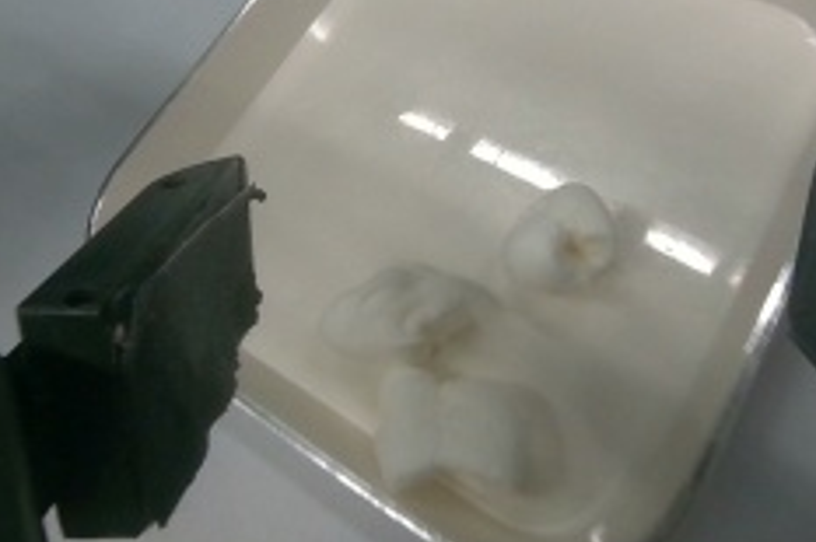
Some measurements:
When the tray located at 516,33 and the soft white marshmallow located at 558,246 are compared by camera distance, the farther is the tray.
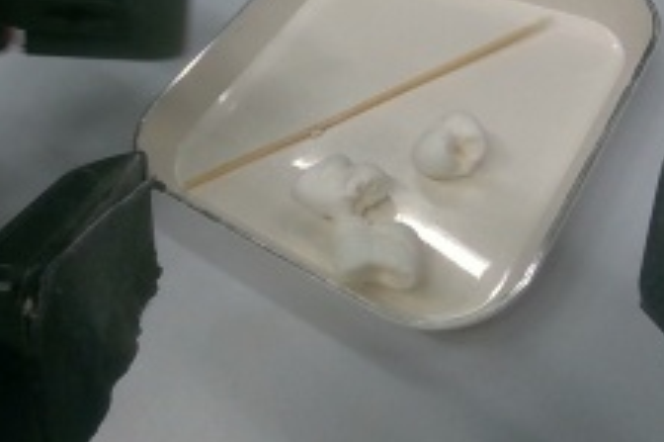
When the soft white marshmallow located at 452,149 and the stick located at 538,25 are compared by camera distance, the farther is the stick.
